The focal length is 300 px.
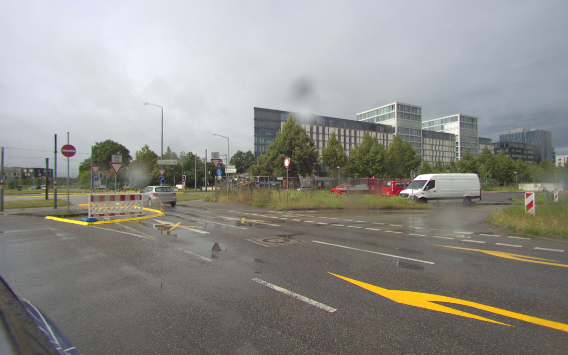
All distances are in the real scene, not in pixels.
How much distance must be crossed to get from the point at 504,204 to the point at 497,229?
4.40 m

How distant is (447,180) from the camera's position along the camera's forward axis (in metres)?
23.2

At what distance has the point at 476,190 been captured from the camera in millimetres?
23868

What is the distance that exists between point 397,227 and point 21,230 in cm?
1277

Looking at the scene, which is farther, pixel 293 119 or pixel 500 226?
pixel 293 119

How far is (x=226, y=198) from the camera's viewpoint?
2297cm

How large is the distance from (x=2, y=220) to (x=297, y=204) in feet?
45.9

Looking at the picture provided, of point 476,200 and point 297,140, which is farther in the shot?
point 297,140

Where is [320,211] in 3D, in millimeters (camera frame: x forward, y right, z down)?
(18041, 2502, 2055)

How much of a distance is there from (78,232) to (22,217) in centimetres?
782

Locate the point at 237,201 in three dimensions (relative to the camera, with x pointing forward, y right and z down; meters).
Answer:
(21.06, -3.02, 1.76)

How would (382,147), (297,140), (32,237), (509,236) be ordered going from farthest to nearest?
(382,147)
(297,140)
(509,236)
(32,237)

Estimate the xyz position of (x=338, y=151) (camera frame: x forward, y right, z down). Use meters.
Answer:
(59.99, 11.99, -5.04)

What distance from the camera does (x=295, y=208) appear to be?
1781 cm

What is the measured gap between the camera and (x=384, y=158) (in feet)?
206

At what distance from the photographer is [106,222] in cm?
1142

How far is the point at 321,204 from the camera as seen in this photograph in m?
18.9

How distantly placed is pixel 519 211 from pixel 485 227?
1697mm

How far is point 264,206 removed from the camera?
18841mm

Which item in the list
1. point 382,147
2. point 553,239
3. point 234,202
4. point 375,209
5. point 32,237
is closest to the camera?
point 553,239

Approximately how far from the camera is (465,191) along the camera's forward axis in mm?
23508

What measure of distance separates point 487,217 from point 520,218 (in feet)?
13.1

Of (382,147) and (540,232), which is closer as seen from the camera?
(540,232)
